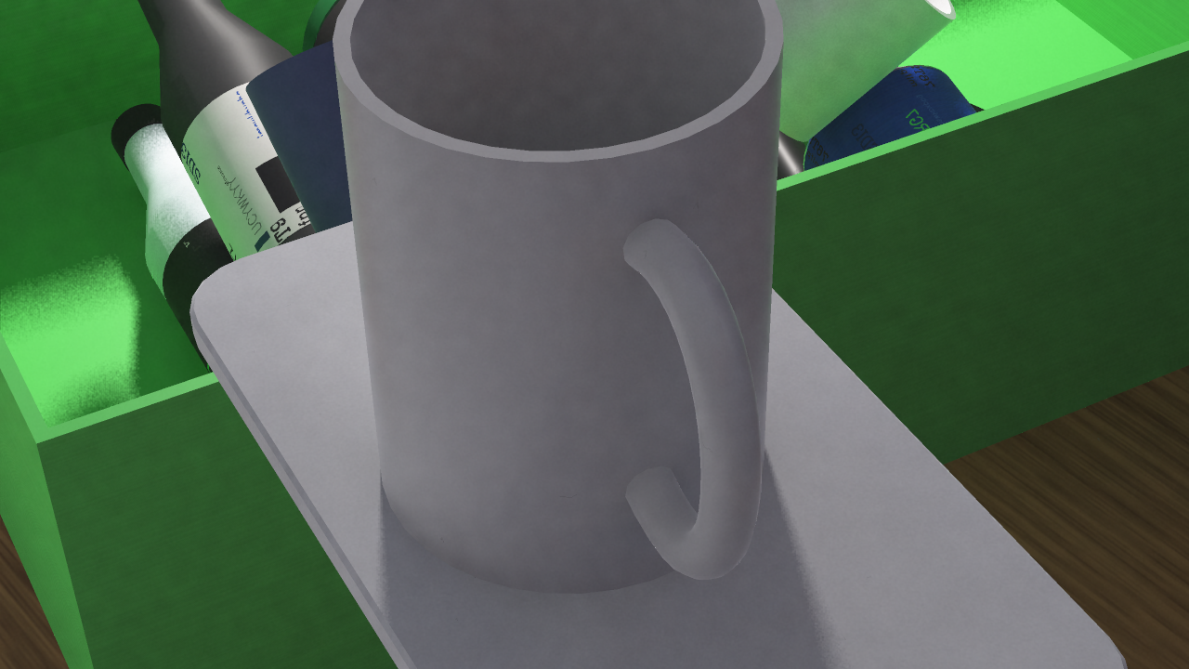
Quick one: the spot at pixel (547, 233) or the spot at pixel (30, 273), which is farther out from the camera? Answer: The spot at pixel (30, 273).
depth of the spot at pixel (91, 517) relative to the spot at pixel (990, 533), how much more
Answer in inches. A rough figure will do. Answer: 10 inches.
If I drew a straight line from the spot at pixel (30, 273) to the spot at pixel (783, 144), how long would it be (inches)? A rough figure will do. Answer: 14 inches.
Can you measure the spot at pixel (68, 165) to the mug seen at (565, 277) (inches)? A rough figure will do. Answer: 29 inches.
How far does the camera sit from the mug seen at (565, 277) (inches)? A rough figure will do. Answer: 14 inches.
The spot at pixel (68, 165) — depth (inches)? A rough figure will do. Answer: 41 inches.
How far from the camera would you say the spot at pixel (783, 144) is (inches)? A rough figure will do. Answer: 39 inches.
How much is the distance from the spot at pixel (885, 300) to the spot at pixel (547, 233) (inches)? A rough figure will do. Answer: 18 inches.
